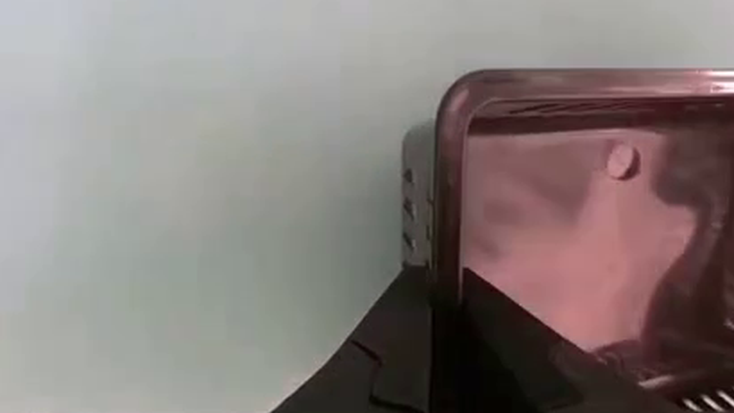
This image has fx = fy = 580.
Q: Please determine how far apart the surface at x=176, y=229 and the wall seen at x=183, y=133 are.
A: 2.5 cm
Q: Find the distance between the surface at x=568, y=403 and the camera.
A: 6.1 cm
B: 3.1 cm
A: A: 6.1 cm
Q: At what distance from the camera does the surface at x=162, y=95 appear?
A: 15.0 cm
B: 6.9 cm
A: A: 15.0 cm
Q: What is the distance between the camera and the wall seen at x=183, y=133?
A: 15.0 cm
B: 8.3 cm
A: A: 15.0 cm
Q: The surface at x=568, y=403 to the surface at x=162, y=95, how far?
A: 21.2 cm
B: 12.5 cm
A: B: 12.5 cm
